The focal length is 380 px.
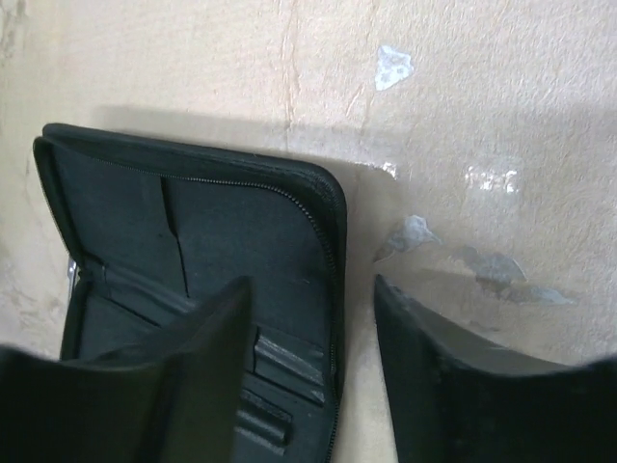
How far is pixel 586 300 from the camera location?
13.0cm

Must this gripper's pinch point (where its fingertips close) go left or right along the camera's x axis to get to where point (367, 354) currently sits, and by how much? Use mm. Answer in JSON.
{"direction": "right", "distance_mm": 25}

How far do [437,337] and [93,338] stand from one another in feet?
0.898

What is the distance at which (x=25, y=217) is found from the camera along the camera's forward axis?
342mm

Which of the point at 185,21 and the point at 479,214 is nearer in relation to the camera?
the point at 479,214

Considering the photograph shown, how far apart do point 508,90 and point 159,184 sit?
162 millimetres

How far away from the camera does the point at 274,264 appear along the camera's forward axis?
0.176 meters

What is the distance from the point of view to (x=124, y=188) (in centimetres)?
21.2

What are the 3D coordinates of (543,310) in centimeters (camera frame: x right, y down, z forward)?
(8.3, 2.6, 13.7)

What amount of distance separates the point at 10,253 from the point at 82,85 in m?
0.209

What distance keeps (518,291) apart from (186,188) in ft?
0.500

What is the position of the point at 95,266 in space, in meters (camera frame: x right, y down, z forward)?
(-0.154, 0.020, 0.262)

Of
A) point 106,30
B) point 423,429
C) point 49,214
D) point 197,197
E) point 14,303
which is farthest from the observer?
point 14,303

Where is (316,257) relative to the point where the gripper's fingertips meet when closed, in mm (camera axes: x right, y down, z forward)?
(2, -10, 9)

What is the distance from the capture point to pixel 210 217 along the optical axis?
18.7cm

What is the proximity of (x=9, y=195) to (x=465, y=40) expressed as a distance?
0.409m

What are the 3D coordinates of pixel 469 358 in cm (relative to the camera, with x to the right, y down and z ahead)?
(2.8, 2.2, 6.9)

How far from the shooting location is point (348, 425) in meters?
0.187

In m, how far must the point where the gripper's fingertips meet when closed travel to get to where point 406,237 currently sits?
0.044

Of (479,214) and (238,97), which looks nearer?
(479,214)

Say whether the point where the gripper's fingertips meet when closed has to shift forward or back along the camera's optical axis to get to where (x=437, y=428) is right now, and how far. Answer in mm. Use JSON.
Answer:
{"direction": "back", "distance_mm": 76}

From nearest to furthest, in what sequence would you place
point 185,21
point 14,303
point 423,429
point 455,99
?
1. point 423,429
2. point 455,99
3. point 185,21
4. point 14,303

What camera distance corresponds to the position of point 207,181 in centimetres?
17.2

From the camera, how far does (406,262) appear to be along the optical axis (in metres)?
0.161

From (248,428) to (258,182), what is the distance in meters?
0.139

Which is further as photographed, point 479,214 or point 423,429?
point 479,214

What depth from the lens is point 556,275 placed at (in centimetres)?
13.3
